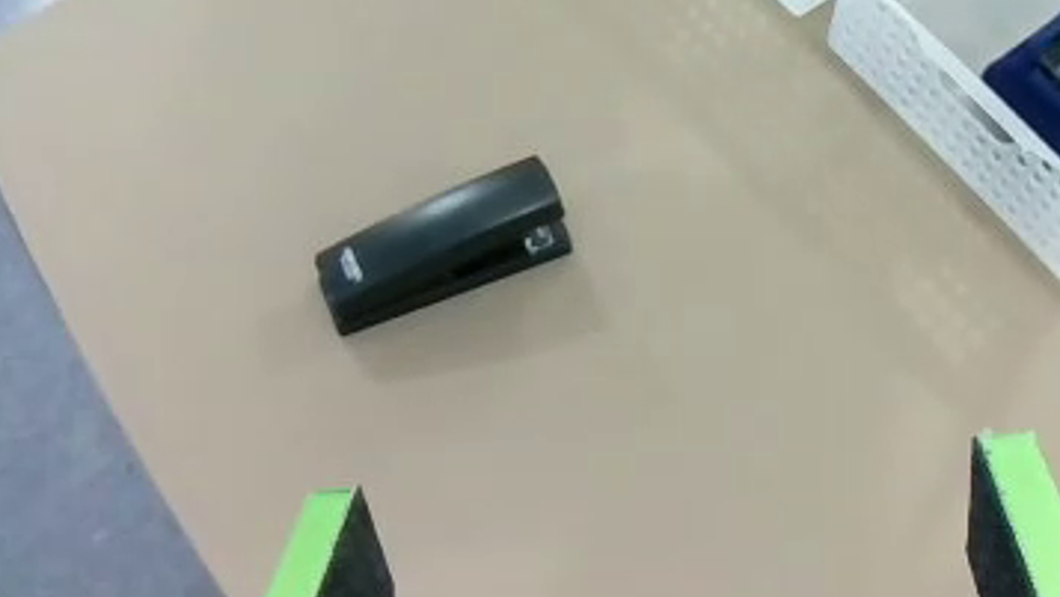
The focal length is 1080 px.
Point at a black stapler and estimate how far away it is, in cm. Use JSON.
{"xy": [491, 227], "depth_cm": 47.9}
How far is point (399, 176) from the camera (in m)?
0.540
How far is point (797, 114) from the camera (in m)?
0.584
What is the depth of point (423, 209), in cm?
48.0
